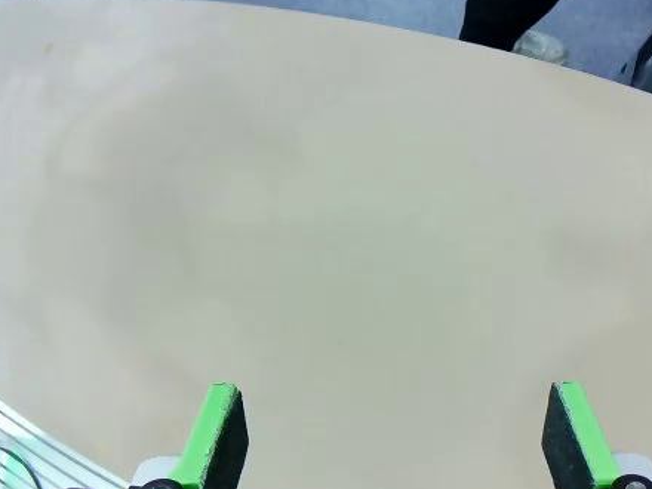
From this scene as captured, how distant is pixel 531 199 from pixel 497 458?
263mm

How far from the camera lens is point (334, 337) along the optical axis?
534mm

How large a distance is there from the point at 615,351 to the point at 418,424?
209 mm

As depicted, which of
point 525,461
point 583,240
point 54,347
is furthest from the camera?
point 54,347

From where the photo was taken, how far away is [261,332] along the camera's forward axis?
0.552 metres

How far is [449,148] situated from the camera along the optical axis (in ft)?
1.812

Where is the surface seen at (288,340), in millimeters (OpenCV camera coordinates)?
(-39, 97, 544)

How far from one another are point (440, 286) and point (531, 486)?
0.721 feet

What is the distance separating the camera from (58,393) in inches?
23.37

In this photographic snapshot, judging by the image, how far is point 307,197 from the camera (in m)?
0.575

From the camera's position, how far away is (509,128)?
54.3 centimetres

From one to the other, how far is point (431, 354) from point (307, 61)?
1.198 ft

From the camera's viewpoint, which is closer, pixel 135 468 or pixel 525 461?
pixel 525 461

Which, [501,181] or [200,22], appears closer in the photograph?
[501,181]

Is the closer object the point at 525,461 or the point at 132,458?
the point at 525,461

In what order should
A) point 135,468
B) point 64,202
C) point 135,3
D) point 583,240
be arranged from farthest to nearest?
point 135,3 > point 64,202 > point 135,468 > point 583,240

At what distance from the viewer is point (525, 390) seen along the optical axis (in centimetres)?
47.9

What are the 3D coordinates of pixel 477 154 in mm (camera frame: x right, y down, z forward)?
(158, -95, 544)

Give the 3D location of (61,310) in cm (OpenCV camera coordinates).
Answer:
(-33.4, 8.0, 61.7)

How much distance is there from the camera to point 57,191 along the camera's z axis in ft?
2.162

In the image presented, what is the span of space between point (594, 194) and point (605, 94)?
0.409 ft

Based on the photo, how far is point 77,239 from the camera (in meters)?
0.633

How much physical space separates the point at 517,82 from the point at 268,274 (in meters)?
0.346
